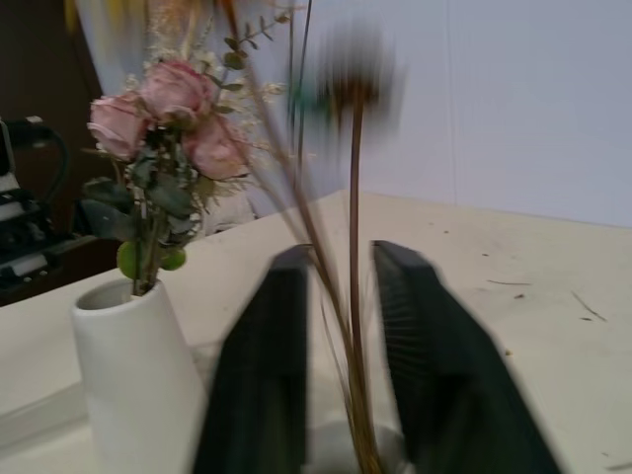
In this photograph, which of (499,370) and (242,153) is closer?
(499,370)

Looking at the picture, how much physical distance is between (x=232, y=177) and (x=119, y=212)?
0.238 ft

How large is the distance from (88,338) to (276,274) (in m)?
0.196

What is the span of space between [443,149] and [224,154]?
0.593 meters

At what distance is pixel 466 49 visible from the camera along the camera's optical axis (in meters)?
0.633

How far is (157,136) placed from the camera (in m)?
0.232

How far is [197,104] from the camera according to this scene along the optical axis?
0.224 metres

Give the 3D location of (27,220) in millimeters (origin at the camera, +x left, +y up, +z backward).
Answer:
(186, 10, -252)

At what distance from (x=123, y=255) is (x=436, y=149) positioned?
2.118ft

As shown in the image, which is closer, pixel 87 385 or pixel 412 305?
pixel 412 305

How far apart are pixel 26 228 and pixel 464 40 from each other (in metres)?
0.655

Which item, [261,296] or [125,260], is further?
[125,260]

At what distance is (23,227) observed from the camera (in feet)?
0.819

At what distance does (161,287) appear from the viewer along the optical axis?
0.253 m

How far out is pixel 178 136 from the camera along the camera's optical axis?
0.764ft

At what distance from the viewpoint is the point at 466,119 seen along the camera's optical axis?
685 millimetres

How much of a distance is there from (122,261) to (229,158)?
0.312 ft

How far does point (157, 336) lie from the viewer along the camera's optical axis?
234 millimetres

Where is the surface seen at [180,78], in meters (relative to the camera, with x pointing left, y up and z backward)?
(0.073, 0.088, -0.217)

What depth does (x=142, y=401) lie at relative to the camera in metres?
0.232

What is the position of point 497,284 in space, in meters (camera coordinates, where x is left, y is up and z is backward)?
(-0.217, -0.057, -0.453)
